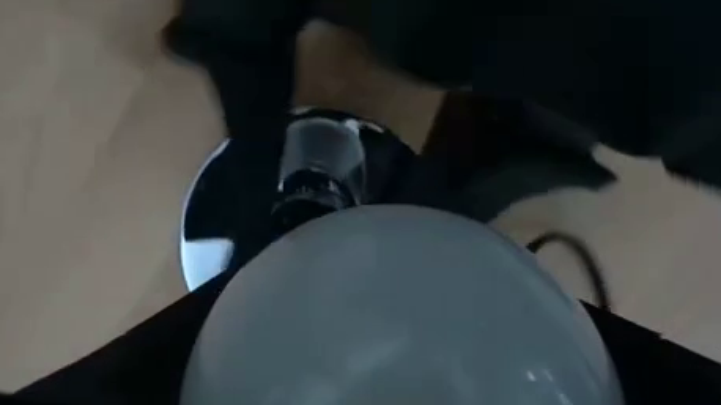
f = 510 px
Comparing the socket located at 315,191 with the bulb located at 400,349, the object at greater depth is the socket.
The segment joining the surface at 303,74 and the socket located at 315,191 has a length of 48 millimeters.
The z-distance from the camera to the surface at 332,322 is 66 millimeters.
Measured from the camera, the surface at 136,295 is 202 millimeters away.
